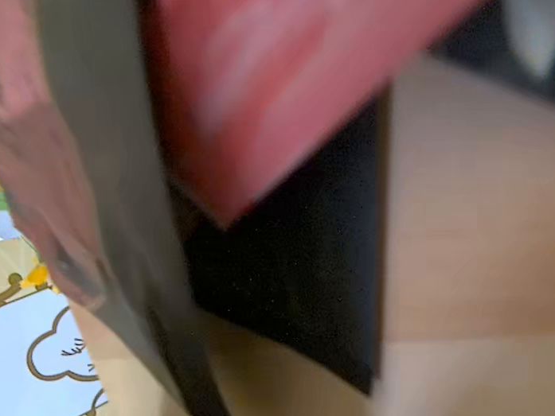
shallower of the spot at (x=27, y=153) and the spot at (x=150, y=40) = the spot at (x=150, y=40)
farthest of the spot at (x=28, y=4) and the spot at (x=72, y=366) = the spot at (x=72, y=366)
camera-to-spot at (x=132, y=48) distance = 0.060 metres
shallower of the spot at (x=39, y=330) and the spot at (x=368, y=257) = the spot at (x=368, y=257)
